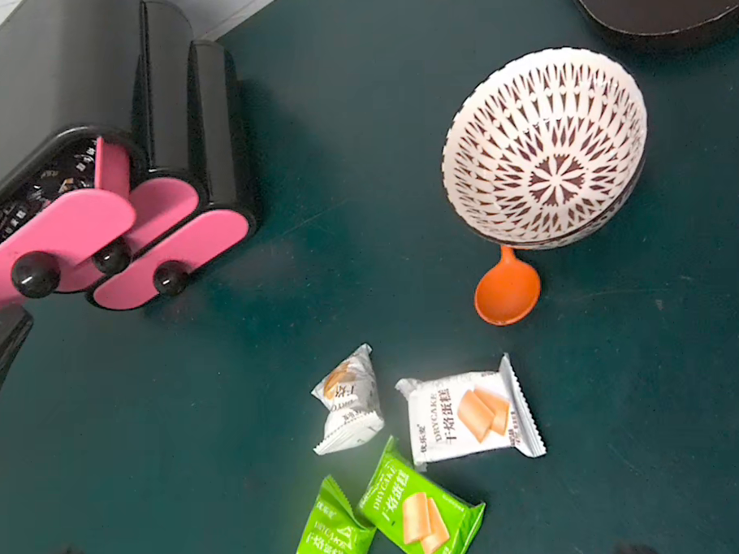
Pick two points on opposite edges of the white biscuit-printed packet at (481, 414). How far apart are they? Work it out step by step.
Actual size ≈ 7.4 cm
Opposite edges: (410, 432), (526, 404)
Size in the image = √((526 - 410)² + (432 - 404)²) = 119 px
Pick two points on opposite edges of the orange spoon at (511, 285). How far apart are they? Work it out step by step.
Actual size ≈ 4.3 cm
Opposite edges: (489, 323), (525, 262)
Size in the image = √((525 - 489)² + (323 - 262)²) = 71 px
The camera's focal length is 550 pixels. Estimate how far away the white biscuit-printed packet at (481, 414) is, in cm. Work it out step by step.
Depth = focal length · actual size / size in the image = 550 · 7.4 / 119 = 34.2 cm
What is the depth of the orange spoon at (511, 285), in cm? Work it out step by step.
Depth = focal length · actual size / size in the image = 550 · 4.3 / 71 = 33.3 cm
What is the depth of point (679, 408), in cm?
28.7
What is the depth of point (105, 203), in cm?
40.0
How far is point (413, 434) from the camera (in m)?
0.354
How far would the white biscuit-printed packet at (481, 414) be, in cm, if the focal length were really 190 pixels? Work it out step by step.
Depth = focal length · actual size / size in the image = 190 · 7.4 / 119 = 11.8 cm
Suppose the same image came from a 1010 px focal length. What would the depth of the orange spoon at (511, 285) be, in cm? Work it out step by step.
Depth = focal length · actual size / size in the image = 1010 · 4.3 / 71 = 61.2 cm
